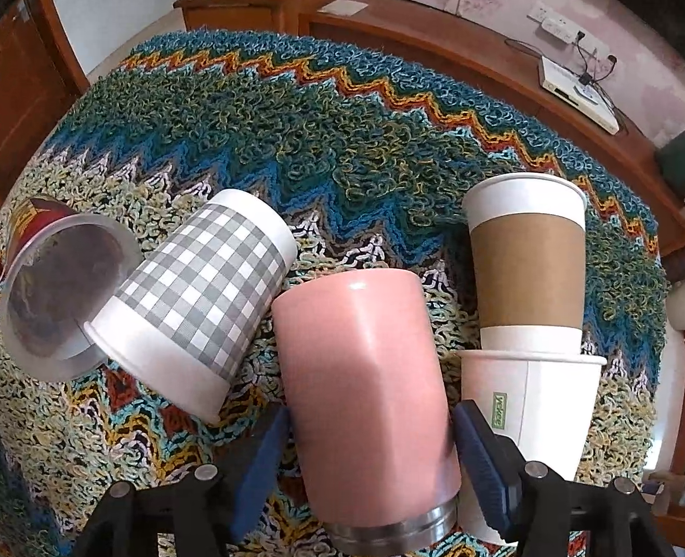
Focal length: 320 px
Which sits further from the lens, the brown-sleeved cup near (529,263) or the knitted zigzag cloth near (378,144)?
the knitted zigzag cloth
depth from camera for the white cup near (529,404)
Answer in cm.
~9.5 centimeters
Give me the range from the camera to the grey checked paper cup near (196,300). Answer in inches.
~4.2 inches
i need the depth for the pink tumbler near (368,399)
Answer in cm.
~9.4 centimeters
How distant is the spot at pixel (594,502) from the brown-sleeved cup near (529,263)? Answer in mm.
~99 millimeters
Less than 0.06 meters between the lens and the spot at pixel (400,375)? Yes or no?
no
